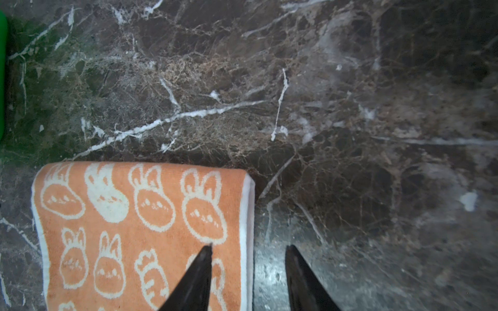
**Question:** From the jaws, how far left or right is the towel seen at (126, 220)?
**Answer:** Left: 12.6 cm.

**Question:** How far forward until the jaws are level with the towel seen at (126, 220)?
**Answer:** About 7.6 cm.

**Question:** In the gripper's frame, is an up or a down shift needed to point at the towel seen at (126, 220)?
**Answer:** Down.

